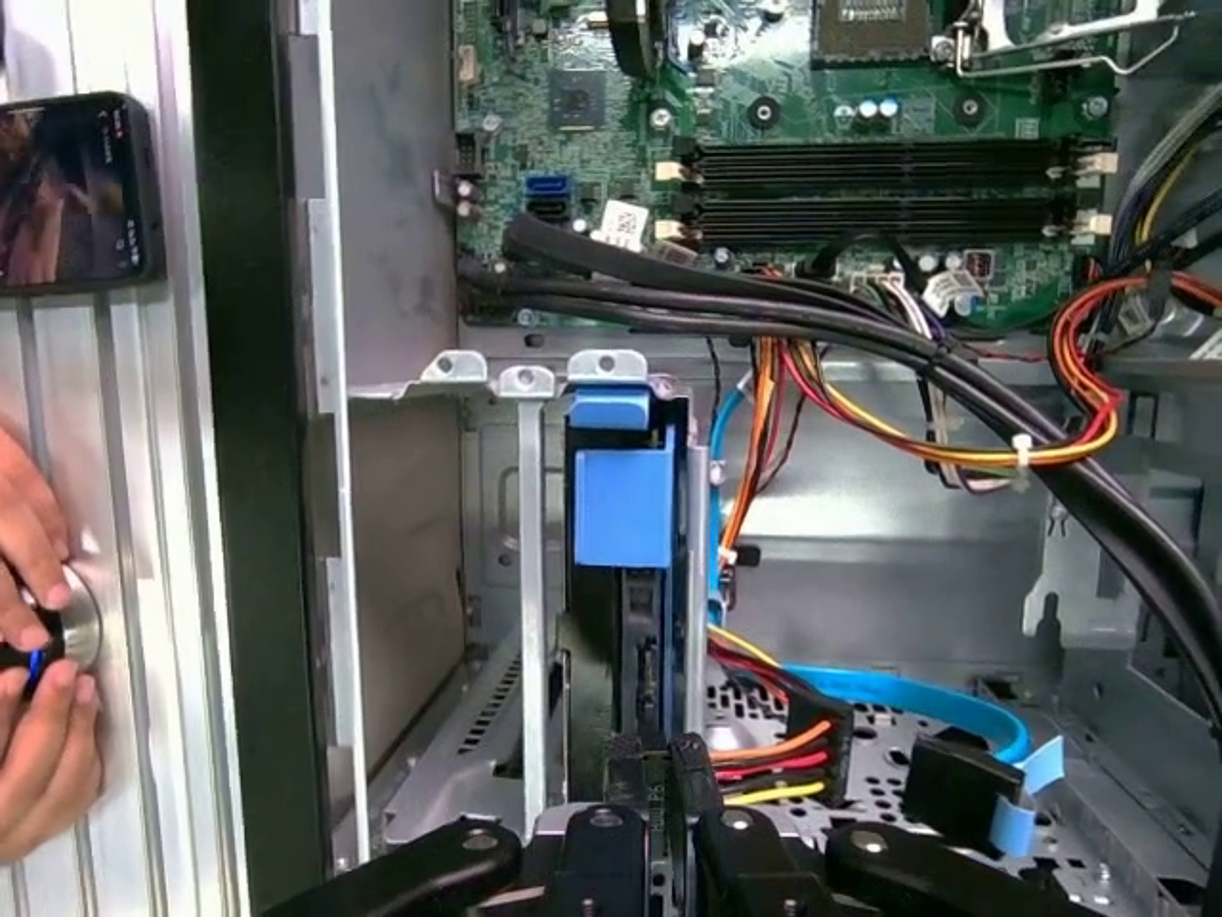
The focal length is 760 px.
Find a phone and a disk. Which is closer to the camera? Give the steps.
Phone: pixel (79, 190), depth ≈ 32.4 cm
Disk: pixel (627, 518), depth ≈ 16.8 cm
Compare the depths: 16.8 < 32.4
Closer to the camera: disk
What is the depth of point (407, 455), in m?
0.265
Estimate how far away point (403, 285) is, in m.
0.259
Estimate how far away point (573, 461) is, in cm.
16.9
